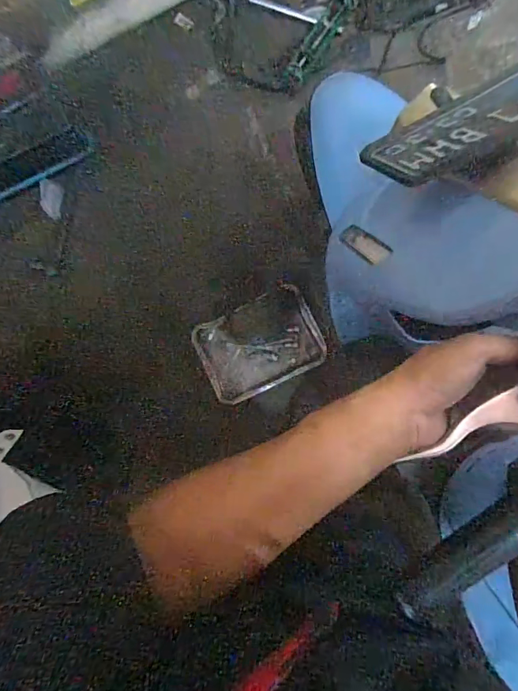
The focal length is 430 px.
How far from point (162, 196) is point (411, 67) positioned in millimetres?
807

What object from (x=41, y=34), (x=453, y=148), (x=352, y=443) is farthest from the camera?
(x=41, y=34)

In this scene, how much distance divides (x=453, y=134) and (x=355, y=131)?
0.324 metres

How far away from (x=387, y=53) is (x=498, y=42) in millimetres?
296

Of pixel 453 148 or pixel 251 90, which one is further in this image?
pixel 251 90

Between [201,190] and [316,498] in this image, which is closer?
[316,498]

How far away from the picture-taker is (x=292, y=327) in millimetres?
1236

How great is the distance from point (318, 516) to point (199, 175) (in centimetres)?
118.7

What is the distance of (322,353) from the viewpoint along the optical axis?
1.226m

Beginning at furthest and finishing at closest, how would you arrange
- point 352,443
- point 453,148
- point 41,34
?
1. point 41,34
2. point 453,148
3. point 352,443

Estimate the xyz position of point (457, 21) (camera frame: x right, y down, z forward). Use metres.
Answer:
(0.537, -0.877, 1.154)

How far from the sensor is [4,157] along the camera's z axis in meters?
1.122

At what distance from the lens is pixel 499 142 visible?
423 mm

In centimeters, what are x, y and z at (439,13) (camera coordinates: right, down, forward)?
(48.6, -89.6, 115.2)

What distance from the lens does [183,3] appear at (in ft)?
3.819

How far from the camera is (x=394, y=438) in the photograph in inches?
11.93

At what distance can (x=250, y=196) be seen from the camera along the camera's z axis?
129.7cm

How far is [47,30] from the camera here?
111.3 cm

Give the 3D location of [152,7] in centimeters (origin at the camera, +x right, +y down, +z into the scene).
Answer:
(-28.8, -91.5, 115.4)

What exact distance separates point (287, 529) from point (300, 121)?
932 millimetres

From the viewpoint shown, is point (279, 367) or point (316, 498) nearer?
point (316, 498)

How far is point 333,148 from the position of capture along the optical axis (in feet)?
2.525

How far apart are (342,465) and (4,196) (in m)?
1.221
